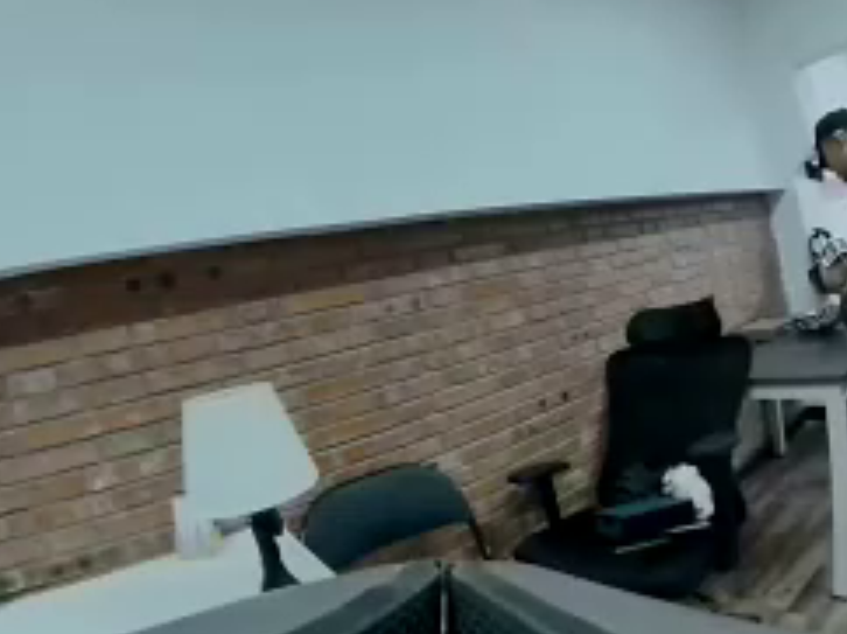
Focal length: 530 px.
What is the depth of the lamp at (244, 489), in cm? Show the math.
Actual size ≈ 18.9 cm
Endpoints: (198, 513), (311, 457)
Size in the image = sqrt((311 - 198)^2 + (513 - 457)^2) = 126 px
Depth = focal length * actual size / size in the image = 530 * 18.9 / 126 = 79.5 cm
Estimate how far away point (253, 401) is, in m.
0.771
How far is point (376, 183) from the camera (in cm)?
131.8
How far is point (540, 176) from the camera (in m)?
1.620
